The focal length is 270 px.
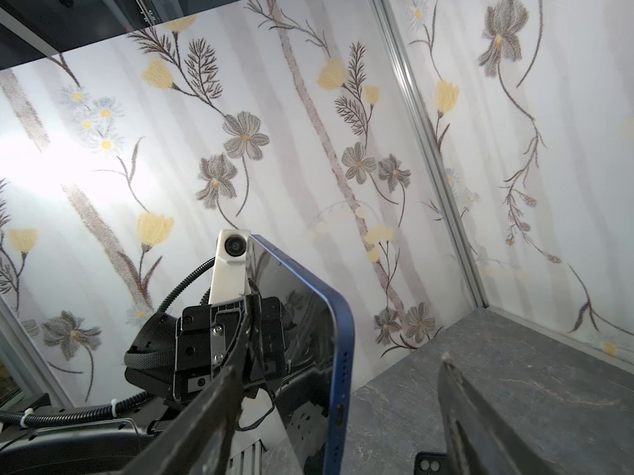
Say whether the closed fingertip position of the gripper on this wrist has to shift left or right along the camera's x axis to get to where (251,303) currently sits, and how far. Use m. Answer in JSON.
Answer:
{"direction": "left", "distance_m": 0.052}

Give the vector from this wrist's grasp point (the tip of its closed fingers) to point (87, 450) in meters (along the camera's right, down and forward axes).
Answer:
(-0.237, 0.154, 0.202)

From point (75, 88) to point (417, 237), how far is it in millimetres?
862

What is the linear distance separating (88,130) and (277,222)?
42.8 cm

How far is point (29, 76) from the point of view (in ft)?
1.85

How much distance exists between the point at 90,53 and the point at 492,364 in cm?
106.6

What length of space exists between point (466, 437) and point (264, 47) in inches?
29.70

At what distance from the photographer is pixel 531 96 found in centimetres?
45.3

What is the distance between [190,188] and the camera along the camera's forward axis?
639 mm

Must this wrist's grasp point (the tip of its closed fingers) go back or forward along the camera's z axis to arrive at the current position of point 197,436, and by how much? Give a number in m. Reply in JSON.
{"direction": "back", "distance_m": 0.022}

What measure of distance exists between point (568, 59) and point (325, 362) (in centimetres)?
57.4

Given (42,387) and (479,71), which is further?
(42,387)

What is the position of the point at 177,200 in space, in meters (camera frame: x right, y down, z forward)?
(-0.315, -0.081, 0.637)

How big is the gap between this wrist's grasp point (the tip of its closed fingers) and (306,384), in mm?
22

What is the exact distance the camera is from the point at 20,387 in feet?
2.02

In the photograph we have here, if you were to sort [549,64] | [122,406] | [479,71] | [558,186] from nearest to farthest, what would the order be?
[122,406] < [549,64] < [558,186] < [479,71]

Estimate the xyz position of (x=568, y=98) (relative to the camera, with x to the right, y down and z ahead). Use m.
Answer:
(0.415, -0.215, 0.404)

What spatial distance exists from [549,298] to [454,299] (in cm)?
25.2

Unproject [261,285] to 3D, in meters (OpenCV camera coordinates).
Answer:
(-0.038, 0.032, 0.195)

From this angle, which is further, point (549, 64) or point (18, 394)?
point (18, 394)

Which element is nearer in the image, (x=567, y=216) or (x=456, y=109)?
(x=567, y=216)

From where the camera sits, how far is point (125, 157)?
1.996ft

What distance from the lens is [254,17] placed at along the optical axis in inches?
24.51

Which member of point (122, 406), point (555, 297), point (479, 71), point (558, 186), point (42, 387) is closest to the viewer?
point (122, 406)

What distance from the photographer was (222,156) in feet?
2.12

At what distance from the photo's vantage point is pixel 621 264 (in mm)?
432

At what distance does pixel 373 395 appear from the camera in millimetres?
682
